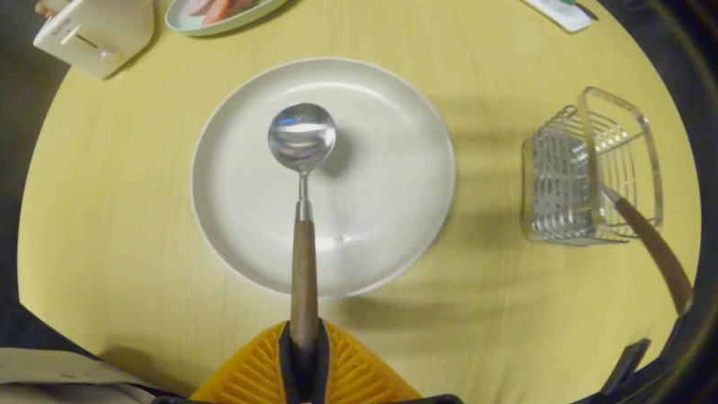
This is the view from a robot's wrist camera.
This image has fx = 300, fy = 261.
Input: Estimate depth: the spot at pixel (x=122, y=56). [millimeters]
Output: 282 mm.
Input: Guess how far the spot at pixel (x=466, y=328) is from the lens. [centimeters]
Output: 20.4 cm.
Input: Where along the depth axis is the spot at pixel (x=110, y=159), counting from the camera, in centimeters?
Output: 26.8 cm.
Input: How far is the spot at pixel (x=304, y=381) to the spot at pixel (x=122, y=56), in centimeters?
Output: 49.7 cm.
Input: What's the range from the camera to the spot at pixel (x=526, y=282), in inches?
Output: 8.2 in.
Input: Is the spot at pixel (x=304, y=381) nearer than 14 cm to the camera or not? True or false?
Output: True.
